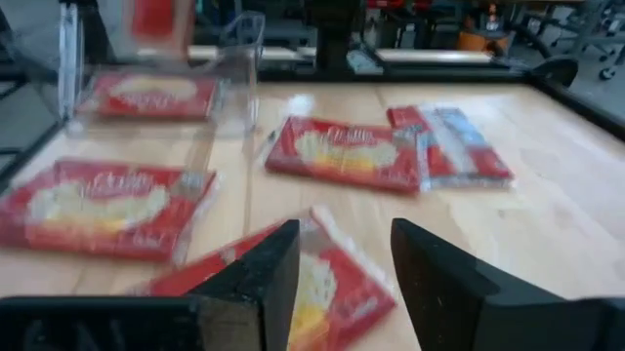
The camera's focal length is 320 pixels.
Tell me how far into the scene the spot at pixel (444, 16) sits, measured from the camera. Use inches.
102.4 in
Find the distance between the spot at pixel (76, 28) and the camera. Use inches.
16.1 in
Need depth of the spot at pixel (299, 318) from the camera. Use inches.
7.6 in
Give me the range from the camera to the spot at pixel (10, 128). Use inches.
14.7 in
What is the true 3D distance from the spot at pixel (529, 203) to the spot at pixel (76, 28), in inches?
22.7 in
